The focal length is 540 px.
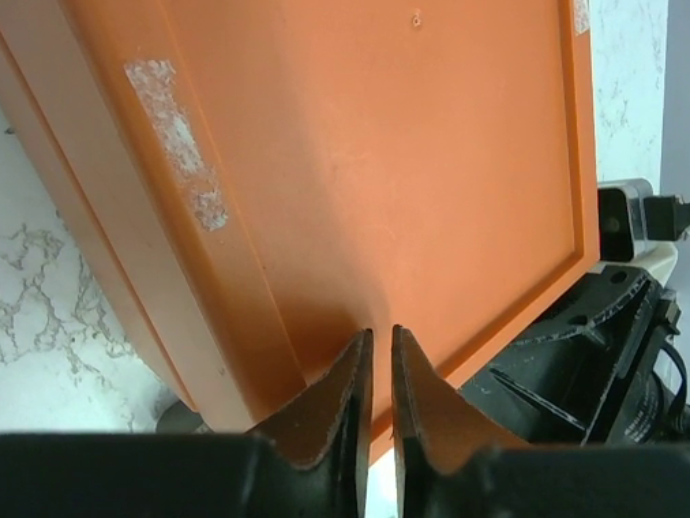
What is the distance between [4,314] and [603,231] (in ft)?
0.936

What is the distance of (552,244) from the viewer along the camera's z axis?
20.3cm

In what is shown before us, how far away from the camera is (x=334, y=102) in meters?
0.129

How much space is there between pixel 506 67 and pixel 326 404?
12.5 cm

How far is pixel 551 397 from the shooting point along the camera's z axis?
233mm

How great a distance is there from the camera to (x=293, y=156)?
0.410 ft

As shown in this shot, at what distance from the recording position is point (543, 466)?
3.2 cm

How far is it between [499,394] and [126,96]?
0.621 feet

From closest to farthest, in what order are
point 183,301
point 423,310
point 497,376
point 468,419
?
point 468,419 < point 183,301 < point 423,310 < point 497,376

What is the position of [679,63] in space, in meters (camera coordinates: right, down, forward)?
(0.381, -0.223, 0.582)

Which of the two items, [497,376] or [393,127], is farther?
[497,376]

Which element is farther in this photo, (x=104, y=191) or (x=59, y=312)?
(x=59, y=312)

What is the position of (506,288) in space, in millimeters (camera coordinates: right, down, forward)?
(59, 11, 190)

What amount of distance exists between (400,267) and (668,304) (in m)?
0.148

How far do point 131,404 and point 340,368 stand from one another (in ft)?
0.635

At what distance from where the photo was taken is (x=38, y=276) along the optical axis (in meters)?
0.232

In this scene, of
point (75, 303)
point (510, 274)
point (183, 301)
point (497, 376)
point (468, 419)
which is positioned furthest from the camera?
point (75, 303)

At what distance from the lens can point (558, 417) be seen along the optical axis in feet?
0.725

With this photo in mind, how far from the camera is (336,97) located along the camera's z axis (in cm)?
12.9

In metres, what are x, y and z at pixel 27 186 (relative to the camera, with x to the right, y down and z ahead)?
(-0.127, -0.029, 0.224)

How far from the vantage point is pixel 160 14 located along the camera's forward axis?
0.098 m

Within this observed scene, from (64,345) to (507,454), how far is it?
0.813 ft

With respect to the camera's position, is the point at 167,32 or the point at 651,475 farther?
the point at 167,32
